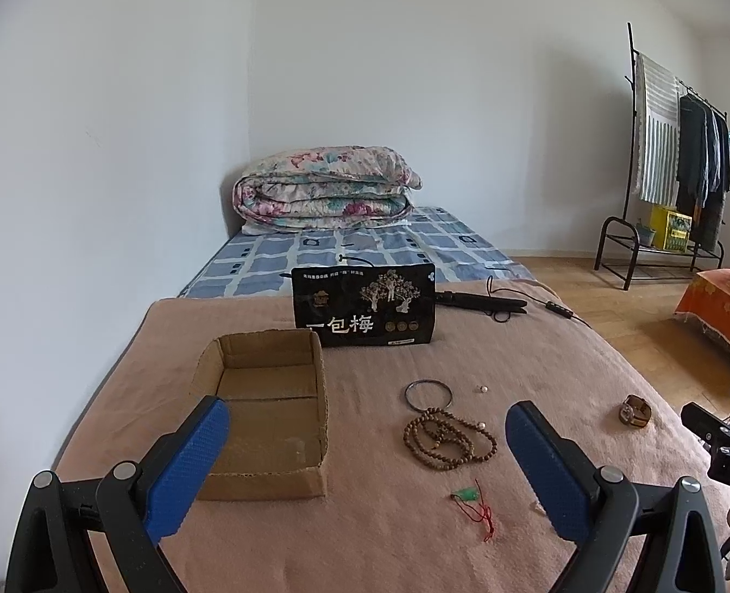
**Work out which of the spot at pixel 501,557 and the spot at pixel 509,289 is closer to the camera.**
The spot at pixel 501,557 is closest.

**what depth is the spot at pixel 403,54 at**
Its depth is about 142.5 cm.

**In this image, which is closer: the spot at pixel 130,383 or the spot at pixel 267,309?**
I'd say the spot at pixel 130,383.

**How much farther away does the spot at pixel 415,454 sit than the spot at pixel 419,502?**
That's about 5.7 cm.

